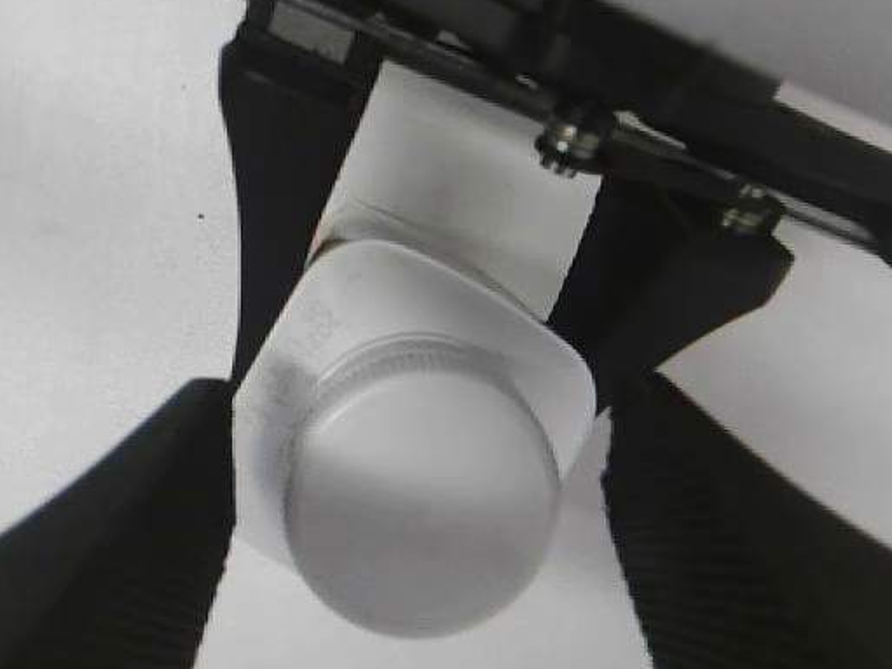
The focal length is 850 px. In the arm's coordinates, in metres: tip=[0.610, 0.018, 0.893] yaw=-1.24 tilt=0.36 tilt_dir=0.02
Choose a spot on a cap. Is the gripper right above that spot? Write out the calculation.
Cap: at (423, 486)
Spot straight below the gripper: (426, 443)
Offset right in the image ≈ -0.003 m
Offset up in the image ≈ -0.001 m
Image right, in the arm's axes = (cos(yaw), sin(yaw)) = (cos(-1.24), sin(-1.24)) = (0.325, -0.946)
Image up, in the arm's axes = (-sin(yaw), cos(yaw)) = (0.946, 0.325)
Move = offset right · image right + offset up · image up = -0.003 · (0.325, -0.946) + (-0.001) · (0.946, 0.325) = (-0.002, 0.003) m
New position = tip + move = (0.610, 0.018) + (-0.002, 0.003) = (0.608, 0.021) m
Length of the move = √((-0.002)² + 0.003²) = 0.004 m
Lined up (within 0.02 m)? 0.004 < 0.02, so yes
